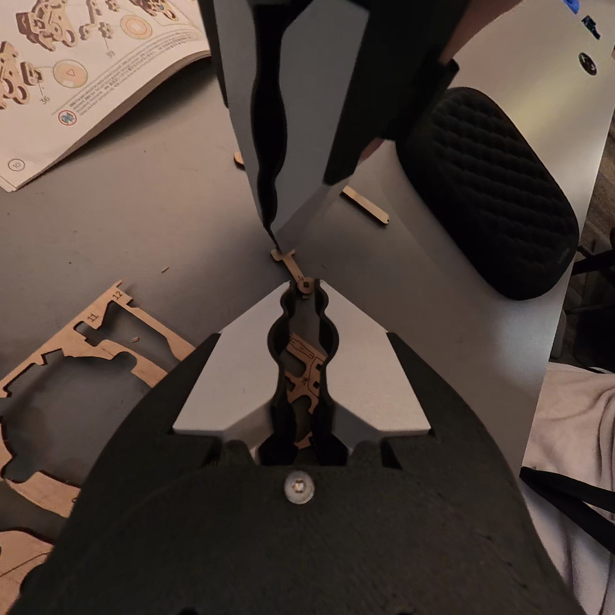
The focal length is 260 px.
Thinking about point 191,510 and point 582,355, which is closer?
point 191,510

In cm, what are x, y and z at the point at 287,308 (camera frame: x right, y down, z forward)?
(-0.9, 0.0, 12.0)

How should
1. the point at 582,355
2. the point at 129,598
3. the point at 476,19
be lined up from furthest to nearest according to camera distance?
the point at 582,355, the point at 476,19, the point at 129,598

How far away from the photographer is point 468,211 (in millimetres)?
191

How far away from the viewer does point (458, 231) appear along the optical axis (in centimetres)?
20.0

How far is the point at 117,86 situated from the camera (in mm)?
136

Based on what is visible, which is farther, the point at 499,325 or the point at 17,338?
the point at 499,325

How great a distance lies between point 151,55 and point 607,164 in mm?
2770

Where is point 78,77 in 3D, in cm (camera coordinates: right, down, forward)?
(-11.7, -11.8, 13.2)

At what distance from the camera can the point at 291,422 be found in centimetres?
13.8

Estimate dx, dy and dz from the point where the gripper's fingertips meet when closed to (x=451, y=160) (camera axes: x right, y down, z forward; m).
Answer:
(0.109, -0.097, 0.042)

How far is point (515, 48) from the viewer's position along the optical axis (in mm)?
295

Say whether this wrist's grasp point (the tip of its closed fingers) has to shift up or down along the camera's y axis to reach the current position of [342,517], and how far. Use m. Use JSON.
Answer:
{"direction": "down", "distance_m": 0.052}

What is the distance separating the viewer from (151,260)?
135mm

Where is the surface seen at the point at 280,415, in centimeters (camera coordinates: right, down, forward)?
(-0.8, 3.2, 7.5)

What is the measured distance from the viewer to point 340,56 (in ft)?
0.205

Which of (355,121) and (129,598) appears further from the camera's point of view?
(355,121)

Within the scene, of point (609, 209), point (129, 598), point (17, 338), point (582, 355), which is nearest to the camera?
point (129, 598)

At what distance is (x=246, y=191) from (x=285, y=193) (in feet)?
0.223

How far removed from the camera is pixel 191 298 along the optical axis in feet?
0.450

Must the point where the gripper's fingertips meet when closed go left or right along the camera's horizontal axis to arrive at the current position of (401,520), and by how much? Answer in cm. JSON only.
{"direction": "right", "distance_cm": 1.7}

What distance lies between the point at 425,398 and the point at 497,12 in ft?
0.340

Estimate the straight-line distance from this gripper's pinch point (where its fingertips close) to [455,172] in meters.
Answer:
0.146

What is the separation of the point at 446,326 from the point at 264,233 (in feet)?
0.469

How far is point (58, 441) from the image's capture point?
0.356 feet

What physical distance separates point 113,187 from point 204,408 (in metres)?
0.135

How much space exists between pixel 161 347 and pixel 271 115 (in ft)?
0.374
